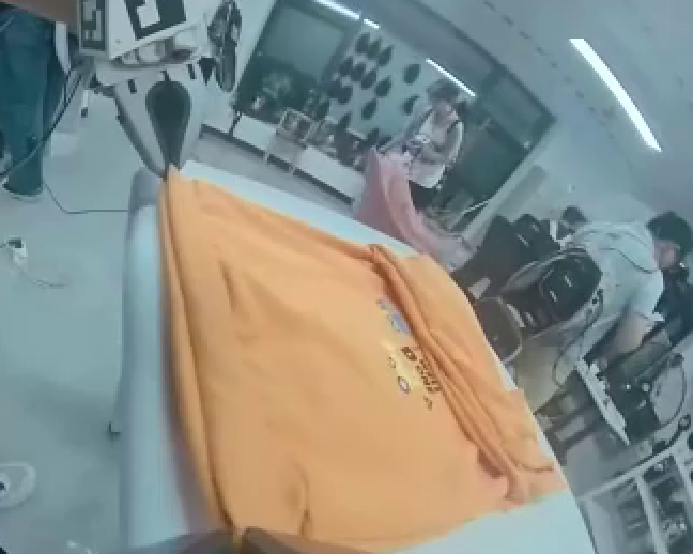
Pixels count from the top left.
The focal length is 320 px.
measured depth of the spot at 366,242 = 0.627 m
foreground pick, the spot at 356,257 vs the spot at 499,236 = the spot at 356,257
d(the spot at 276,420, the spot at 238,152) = 3.995 m
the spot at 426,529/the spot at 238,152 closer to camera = the spot at 426,529
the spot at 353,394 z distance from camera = 0.253 m
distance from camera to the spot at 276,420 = 0.181 m
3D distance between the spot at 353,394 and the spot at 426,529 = 0.118 m
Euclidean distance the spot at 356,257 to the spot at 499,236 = 2.076 m
